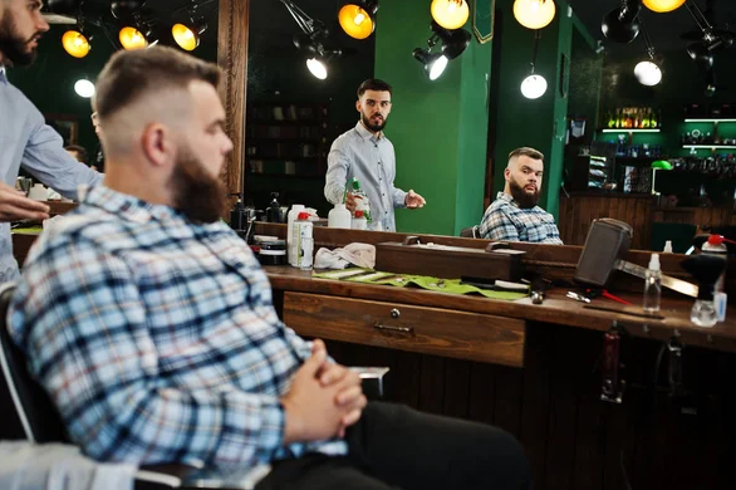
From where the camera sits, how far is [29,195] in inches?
148

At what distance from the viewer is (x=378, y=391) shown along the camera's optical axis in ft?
5.02

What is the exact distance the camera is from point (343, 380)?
1.20m

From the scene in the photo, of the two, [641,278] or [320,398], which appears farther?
[641,278]

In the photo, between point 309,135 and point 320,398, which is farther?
point 309,135

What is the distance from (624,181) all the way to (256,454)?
7.02 feet

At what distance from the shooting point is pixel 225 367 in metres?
1.16

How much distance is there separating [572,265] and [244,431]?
170cm

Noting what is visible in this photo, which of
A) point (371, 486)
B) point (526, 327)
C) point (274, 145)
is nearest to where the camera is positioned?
point (371, 486)

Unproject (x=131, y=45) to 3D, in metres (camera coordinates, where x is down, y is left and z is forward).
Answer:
(-1.27, 1.51, 3.87)

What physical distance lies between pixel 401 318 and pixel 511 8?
1.91m

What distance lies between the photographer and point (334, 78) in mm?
3219

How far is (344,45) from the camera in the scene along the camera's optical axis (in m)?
3.37

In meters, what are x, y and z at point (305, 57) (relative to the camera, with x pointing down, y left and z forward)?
(-1.06, 0.35, 3.42)

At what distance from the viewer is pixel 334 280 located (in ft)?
7.24

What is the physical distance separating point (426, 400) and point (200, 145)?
163cm

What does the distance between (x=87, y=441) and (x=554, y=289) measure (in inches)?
66.8

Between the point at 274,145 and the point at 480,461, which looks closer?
the point at 480,461

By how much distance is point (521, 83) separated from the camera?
302 centimetres

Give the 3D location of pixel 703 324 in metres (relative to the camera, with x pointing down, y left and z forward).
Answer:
(0.23, -0.96, 1.73)

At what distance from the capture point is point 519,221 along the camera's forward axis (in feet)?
8.70

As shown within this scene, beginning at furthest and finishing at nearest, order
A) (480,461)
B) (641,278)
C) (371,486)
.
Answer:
(641,278)
(480,461)
(371,486)

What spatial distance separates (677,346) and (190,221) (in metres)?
1.35
